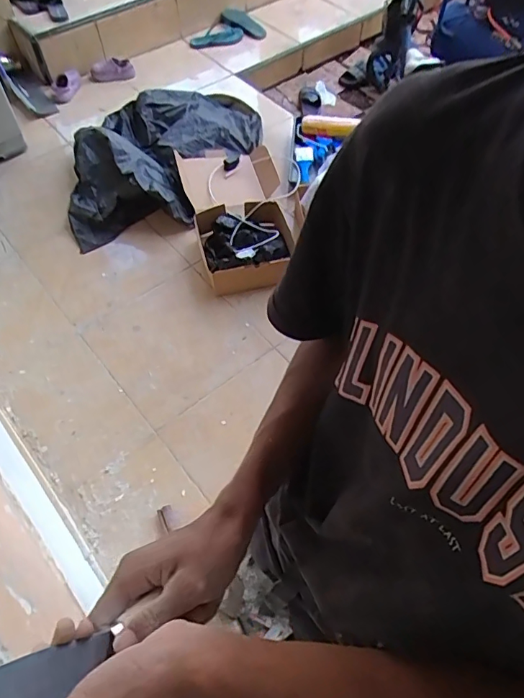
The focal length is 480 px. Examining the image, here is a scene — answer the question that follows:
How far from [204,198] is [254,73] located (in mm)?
1024

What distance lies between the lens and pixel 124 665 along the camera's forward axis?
261mm

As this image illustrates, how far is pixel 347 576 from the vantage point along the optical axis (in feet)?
1.175

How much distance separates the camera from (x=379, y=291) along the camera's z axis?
0.284 m

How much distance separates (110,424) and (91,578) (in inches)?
15.30

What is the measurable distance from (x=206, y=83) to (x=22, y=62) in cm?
84.1

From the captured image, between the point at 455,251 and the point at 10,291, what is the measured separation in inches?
60.53

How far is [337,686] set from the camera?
0.289 metres

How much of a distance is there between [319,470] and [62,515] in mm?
823

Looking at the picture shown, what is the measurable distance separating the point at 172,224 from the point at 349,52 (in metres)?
1.612

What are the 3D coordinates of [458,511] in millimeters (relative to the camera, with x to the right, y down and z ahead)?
(102, 84, 249)

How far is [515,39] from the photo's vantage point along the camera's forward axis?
215.8 centimetres

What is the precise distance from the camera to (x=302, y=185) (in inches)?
63.43

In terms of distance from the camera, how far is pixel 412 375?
0.262 metres

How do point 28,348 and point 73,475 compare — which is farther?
point 28,348

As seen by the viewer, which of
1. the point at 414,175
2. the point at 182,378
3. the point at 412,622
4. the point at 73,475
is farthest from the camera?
the point at 182,378

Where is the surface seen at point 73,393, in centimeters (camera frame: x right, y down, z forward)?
(-50.4, 11.8, 128.6)

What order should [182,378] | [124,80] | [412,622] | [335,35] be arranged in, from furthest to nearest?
[335,35]
[124,80]
[182,378]
[412,622]

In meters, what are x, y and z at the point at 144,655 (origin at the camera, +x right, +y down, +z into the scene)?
(-0.066, 0.171, 0.269)

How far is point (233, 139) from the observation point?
179.8 cm

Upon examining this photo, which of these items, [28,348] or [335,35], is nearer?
[28,348]

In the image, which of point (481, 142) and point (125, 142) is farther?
point (125, 142)

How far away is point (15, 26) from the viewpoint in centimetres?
220.0
